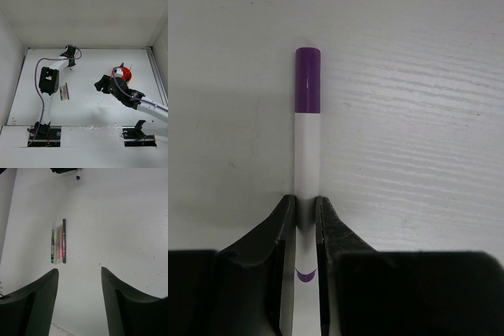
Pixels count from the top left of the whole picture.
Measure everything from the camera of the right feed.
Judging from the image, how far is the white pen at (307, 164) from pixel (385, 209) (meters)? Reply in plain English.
The distance separating the white pen at (307, 164) and pixel (385, 209) is roughly 0.049 meters.
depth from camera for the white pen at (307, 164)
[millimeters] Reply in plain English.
Looking through the camera, the white pen at (307, 164) is about 135 millimeters away.
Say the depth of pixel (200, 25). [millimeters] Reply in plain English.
The camera is separated from pixel (200, 25) by 126 millimeters.
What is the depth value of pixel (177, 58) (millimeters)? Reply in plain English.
Pixel (177, 58) sits 128 millimeters from the camera.
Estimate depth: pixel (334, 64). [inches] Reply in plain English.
Measured from the camera, pixel (334, 64) is 5.3 inches away.
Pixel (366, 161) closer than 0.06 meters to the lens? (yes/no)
no
